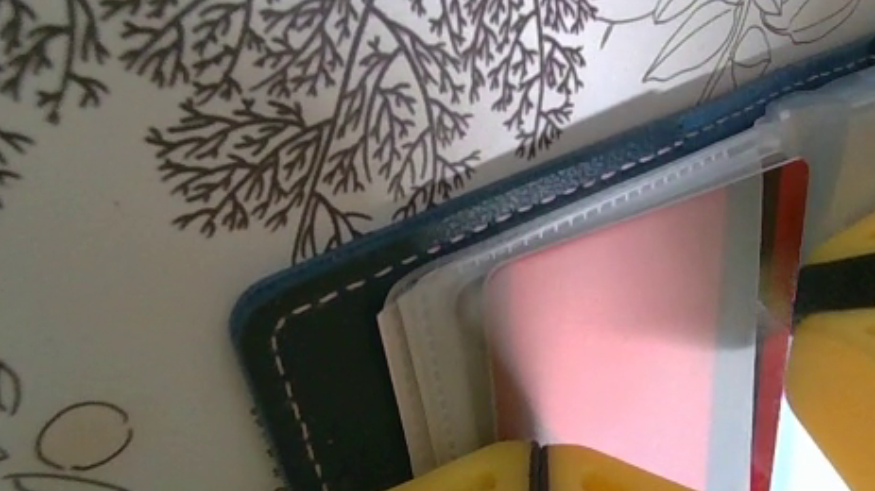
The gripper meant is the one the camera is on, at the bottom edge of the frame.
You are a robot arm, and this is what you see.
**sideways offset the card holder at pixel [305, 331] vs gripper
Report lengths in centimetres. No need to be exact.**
2 centimetres left

